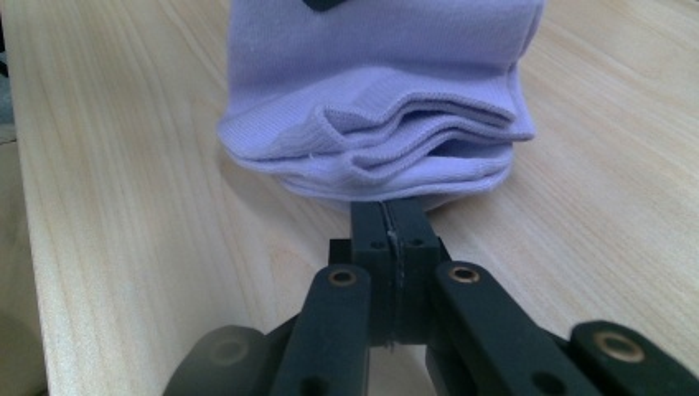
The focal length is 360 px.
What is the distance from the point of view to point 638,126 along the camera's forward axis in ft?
0.428

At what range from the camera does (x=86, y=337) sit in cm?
10.4

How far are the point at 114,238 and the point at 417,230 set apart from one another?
0.107 metres

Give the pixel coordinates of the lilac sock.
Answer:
[375, 124]

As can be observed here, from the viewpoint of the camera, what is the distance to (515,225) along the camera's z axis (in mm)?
113

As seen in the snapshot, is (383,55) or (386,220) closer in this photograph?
(386,220)

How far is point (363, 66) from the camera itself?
0.346 feet

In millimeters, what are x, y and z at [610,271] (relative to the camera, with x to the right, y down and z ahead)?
(76, 22, 104)

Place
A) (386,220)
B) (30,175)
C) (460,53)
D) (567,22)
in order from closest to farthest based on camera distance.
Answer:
(386,220), (460,53), (30,175), (567,22)

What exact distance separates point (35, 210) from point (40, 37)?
4.66 inches

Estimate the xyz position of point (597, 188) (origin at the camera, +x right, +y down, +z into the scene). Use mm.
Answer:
(82, -3, 118)

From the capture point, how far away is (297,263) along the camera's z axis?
4.39 inches

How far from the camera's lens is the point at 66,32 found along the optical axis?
0.189m

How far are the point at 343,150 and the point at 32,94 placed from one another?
169mm

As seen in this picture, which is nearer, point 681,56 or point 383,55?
point 383,55

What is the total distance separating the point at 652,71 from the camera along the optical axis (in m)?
0.144

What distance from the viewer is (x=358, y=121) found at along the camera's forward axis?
0.084 m

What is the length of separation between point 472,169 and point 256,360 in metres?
0.066
